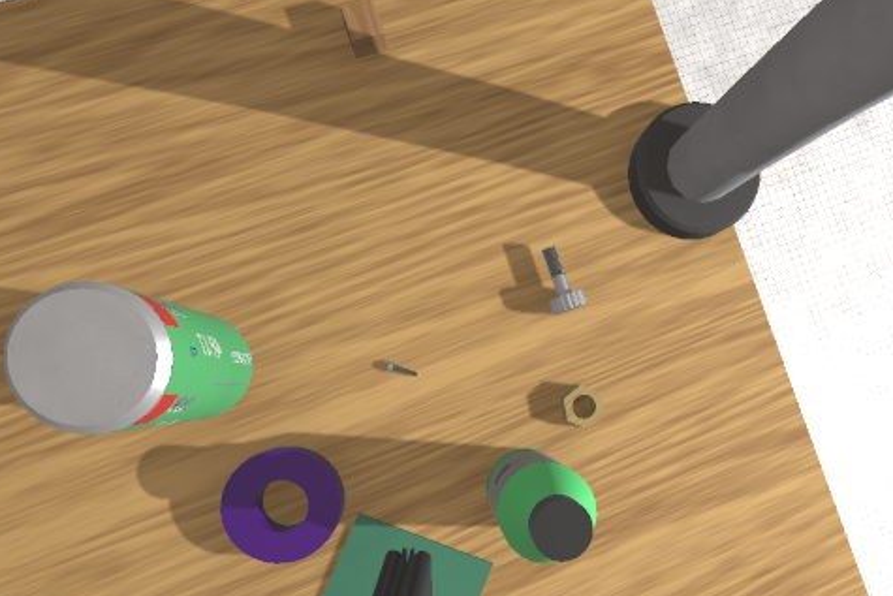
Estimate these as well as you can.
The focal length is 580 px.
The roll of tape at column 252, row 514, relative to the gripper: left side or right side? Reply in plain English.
The roll of tape at column 252, row 514 lies to the gripper's left.

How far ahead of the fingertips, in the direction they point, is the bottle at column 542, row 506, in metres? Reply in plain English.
The along-axis distance from the fingertips to the bottle at column 542, row 506 works out to 0.12 metres.

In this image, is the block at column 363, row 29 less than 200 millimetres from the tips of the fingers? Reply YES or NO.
NO

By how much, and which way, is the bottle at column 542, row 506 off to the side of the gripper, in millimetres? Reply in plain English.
To be in line with the bottle at column 542, row 506, the fingertips should slide 39 millimetres right.

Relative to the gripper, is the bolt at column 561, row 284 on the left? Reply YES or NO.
NO

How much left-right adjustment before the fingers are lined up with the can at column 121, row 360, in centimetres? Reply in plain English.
Taken left-right from the claw, the can at column 121, row 360 is located 14 centimetres left.

